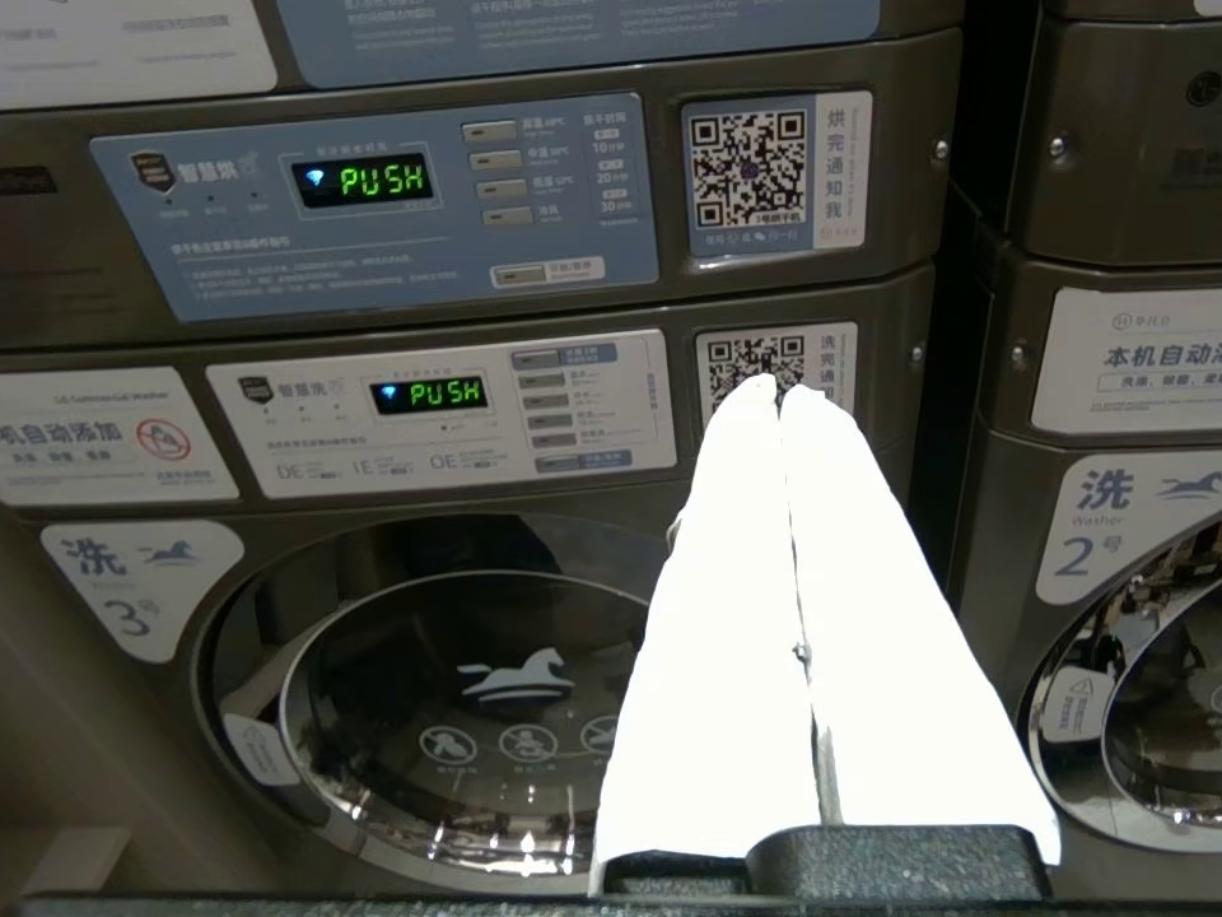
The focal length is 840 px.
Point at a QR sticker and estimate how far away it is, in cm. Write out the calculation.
Location: (749, 144)
Edges: (691, 171), (806, 167)
Apparent span = sqrt((806 - 691)**2 + (171 - 167)**2) = 115 px
Physical span ~ 6.3 cm
Distance from the camera = focal length * physical span / apparent span = 840 * 6.3 / 115 = 46.0 cm
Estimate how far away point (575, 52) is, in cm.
41.1
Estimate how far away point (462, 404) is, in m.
0.531
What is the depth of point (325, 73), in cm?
41.1
